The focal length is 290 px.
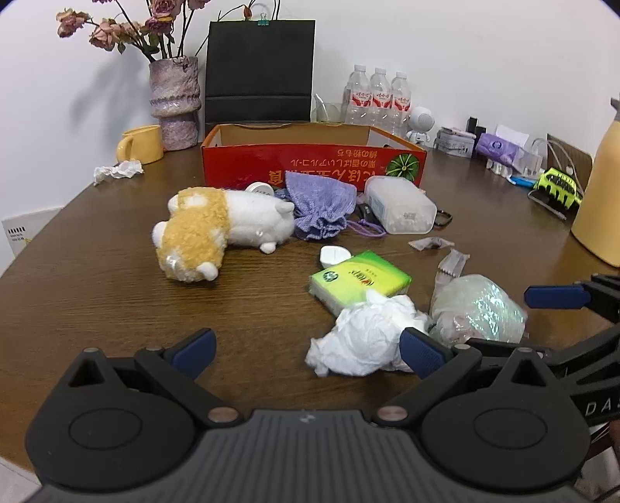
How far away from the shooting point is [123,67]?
55.5 cm

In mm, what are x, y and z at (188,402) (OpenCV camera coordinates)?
(-31, 36, 63)

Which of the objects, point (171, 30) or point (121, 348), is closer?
point (121, 348)

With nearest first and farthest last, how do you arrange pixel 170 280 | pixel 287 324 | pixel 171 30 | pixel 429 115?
pixel 287 324, pixel 170 280, pixel 171 30, pixel 429 115

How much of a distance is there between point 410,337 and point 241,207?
7.41 inches

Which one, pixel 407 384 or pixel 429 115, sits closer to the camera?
pixel 407 384

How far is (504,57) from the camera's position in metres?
0.661

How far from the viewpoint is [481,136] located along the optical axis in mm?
689

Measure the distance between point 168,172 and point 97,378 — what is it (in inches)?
19.74

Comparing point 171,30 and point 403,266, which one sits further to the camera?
point 171,30

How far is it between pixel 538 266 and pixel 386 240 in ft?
0.695

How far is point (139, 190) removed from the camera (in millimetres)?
414

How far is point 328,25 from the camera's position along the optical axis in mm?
599

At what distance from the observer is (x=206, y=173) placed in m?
0.358

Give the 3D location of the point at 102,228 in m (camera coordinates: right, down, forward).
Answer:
(-0.271, -0.041, 0.309)

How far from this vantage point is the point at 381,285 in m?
0.210

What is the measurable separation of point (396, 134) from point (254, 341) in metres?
0.784

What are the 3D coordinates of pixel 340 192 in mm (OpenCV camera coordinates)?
(37, -79, 336)

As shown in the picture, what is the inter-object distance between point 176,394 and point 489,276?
0.302 metres

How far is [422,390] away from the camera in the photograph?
6.9 cm

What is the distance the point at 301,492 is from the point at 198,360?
0.094 meters

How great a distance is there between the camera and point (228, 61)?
0.540 m

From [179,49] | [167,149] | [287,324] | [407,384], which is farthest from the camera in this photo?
[167,149]
